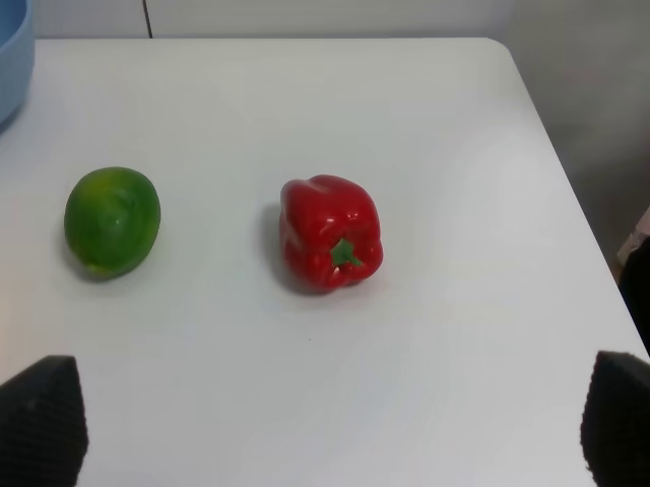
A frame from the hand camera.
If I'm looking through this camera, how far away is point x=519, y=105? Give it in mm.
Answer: The depth is 600 millimeters.
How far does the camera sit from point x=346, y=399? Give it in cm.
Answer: Close to 40 centimeters.
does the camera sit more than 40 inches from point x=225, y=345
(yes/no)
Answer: no
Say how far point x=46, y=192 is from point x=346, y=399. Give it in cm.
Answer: Approximately 29 centimeters.
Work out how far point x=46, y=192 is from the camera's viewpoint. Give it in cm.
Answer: It's roughly 49 centimeters from the lens.
